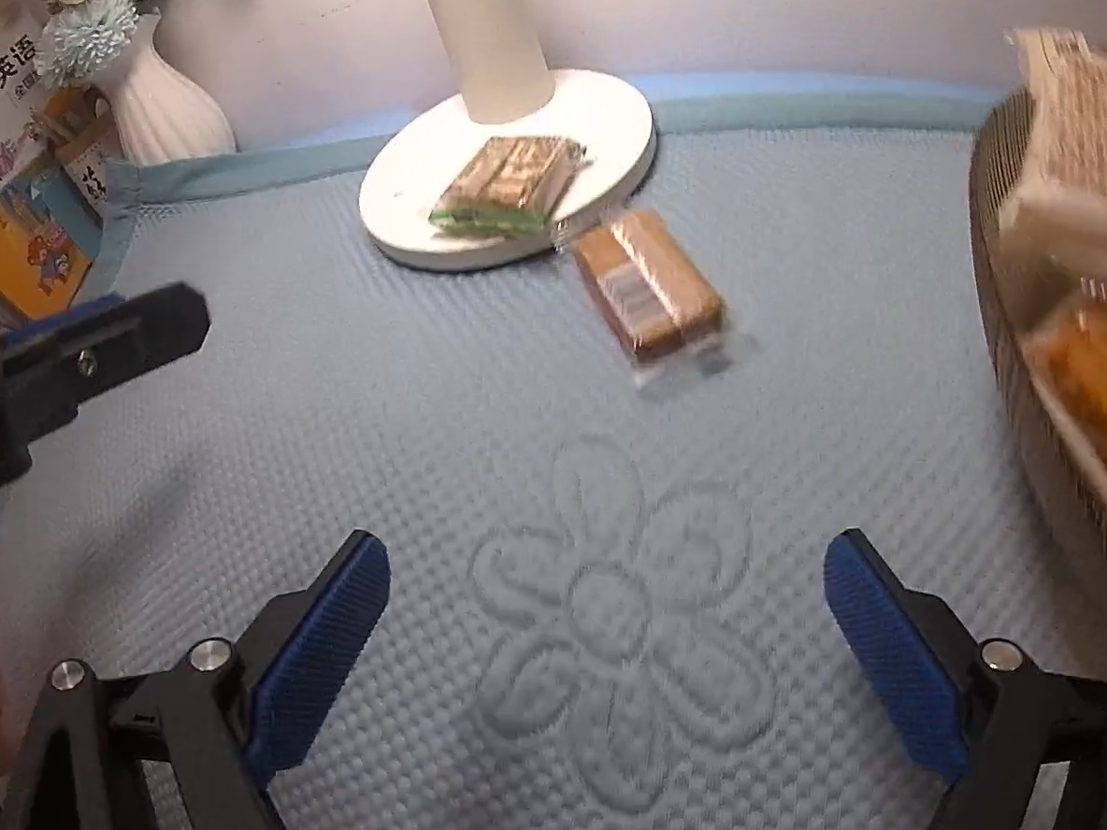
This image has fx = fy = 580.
Operator: To drop the golden bowl at (1008, 363) out of the shot soonest, which way should the camera pan, right or left?
Robot: left
Operator: If the golden bowl at (1008, 363) were pushed a little toward the right edge of the frame, would it get farther from the centre?
Robot: yes
